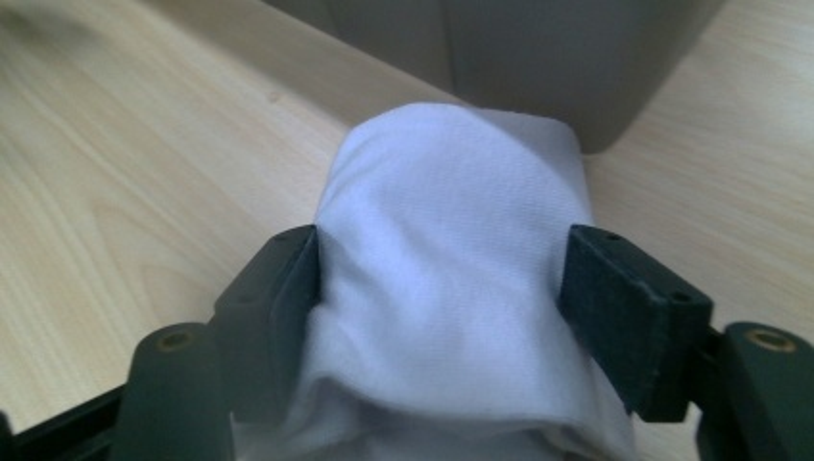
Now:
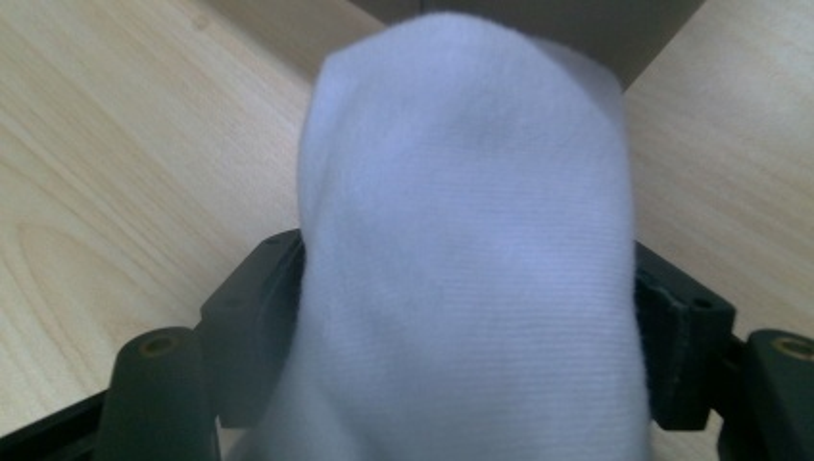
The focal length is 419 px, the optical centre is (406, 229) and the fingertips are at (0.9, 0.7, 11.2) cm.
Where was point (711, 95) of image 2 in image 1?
[731, 110]
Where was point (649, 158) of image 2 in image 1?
[673, 171]
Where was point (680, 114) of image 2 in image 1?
[701, 129]
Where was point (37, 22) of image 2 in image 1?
[152, 110]
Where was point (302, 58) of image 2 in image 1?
[356, 116]
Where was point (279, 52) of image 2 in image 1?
[337, 114]
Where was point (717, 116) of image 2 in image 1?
[738, 127]
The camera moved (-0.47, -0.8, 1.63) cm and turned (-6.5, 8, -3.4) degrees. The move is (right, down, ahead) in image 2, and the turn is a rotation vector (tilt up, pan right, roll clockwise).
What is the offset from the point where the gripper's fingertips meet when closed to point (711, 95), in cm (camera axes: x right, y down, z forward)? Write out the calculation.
Same point in image 1: (731, 110)
Lens distortion: small
Without the rotation = (731, 110) rotated by (6.5, -8, 3.4) degrees = (662, 88)
Parallax in x = 662 − 711 = -49 px
Pixels from centre = 662 − 406 = 256 px
Depth = (focal length × move right − pixels from centre × move ahead) ÷ parallax = (419 × (-0.47) − 256 × 1.63) ÷ (-49) = (-196.93 − 417.28) ÷ (-49) = -614.21 ÷ (-49) = 12.5 cm
Right of the camera = (x − centre x) × depth ÷ focal length = (711 − 406) × 12.5 ÷ 419 = 9.1 cm
Down from the camera = (y − centre y) × depth ÷ focal length = (95 − 229) × 12.5 ÷ 419 = -4.0 cm
From the fingertips = (right, down, depth) − fingertips = (9.1, -4.0, 12.5) − (0.9, 0.7, 11.2) = (8.2, -4.7, 1.3) cm
Between the fingers? no
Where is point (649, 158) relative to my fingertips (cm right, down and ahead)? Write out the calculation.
Same point in image 1: (673, 171)
Lens distortion: small
Without the rotation = (673, 171) rotated by (6.5, -8, 3.4) degrees = (605, 141)
Parallax in x = 605 − 649 = -44 px
Pixels from centre = 605 − 406 = 199 px
Depth = (focal length × move right − pixels from centre × move ahead) ÷ parallax = (419 × (-0.47) − 199 × 1.63) ÷ (-44) = (-196.93 − 324.37) ÷ (-44) = -521.3 ÷ (-44) = 11.8 cm
Right of the camera = (x − centre x) × depth ÷ focal length = (649 − 406) × 11.8 ÷ 419 = 6.8 cm
Down from the camera = (y − centre y) × depth ÷ focal length = (158 − 229) × 11.8 ÷ 419 = -2.0 cm
From the fingertips = (right, down, depth) − fingertips = (6.8, -2.0, 11.8) − (0.9, 0.7, 11.2) = (5.9, -2.7, 0.6) cm
Between the fingers? no
